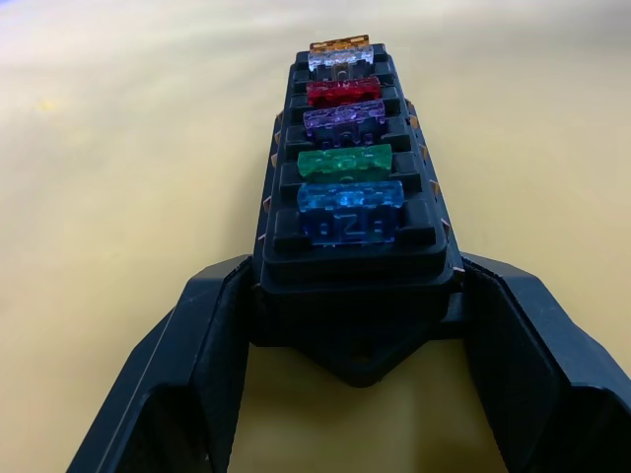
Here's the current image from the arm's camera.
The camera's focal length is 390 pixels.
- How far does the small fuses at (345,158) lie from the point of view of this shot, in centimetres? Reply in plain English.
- The z-distance from the camera to the small fuses at (345,158) is 9.6 centimetres.
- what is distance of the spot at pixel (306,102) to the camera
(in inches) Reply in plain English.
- The estimated depth of the spot at pixel (306,102) from the camera is 4.9 inches.
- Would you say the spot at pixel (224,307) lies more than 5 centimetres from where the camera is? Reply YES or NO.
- YES.
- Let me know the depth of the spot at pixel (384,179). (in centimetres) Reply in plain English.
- Relative to the camera, the spot at pixel (384,179) sits at a depth of 9.3 centimetres.
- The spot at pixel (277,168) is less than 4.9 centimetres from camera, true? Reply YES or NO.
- NO.
